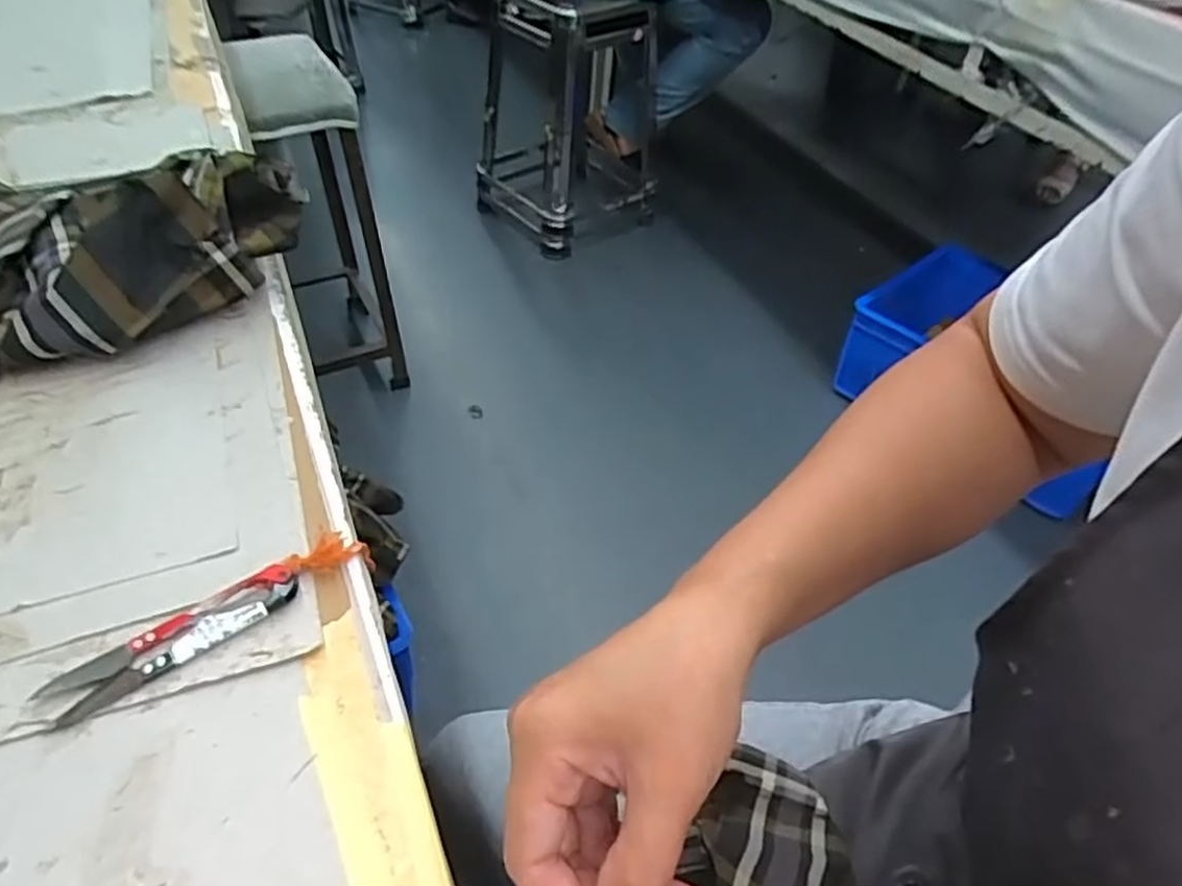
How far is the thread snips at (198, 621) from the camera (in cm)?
32.6
